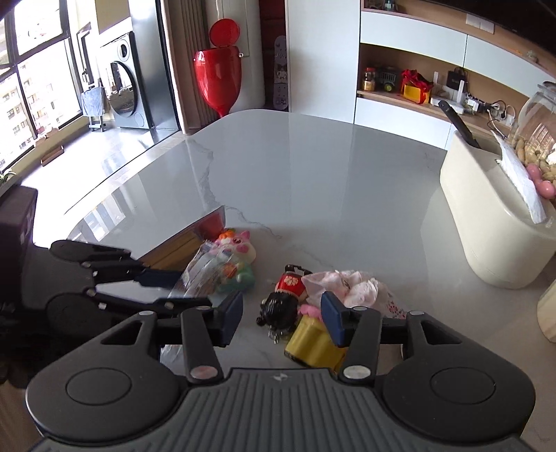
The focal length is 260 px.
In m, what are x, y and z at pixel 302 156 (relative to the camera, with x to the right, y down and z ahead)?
(0.037, -0.130, 0.420)

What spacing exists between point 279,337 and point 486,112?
64.37 inches

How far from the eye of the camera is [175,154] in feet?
1.486

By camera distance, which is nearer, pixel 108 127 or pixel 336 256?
pixel 336 256

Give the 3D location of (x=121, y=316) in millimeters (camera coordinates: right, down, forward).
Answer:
(-105, 54, 143)

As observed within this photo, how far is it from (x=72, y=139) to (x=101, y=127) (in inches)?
19.16

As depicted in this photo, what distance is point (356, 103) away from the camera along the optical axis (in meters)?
1.225

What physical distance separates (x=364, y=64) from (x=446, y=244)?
1270 mm

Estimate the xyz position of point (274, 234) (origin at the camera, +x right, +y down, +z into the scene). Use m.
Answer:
(-0.006, 0.000, 0.296)

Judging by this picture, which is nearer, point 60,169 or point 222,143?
point 222,143

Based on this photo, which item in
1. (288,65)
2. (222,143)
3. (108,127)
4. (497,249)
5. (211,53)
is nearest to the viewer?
(497,249)

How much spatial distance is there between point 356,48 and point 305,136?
975mm

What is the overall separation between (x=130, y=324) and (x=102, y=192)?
1328 millimetres

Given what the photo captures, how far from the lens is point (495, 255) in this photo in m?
0.197

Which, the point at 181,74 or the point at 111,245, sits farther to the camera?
the point at 181,74

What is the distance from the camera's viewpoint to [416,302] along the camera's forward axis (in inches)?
8.84

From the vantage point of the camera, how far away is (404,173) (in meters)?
0.381

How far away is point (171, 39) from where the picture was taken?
3.340 ft

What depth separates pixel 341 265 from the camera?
26.2cm

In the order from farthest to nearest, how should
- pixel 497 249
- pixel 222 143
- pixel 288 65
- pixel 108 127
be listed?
pixel 108 127, pixel 288 65, pixel 222 143, pixel 497 249

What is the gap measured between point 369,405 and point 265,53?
1.814 m

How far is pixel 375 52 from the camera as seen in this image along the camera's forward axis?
1084 mm

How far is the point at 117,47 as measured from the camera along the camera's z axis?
1142 mm
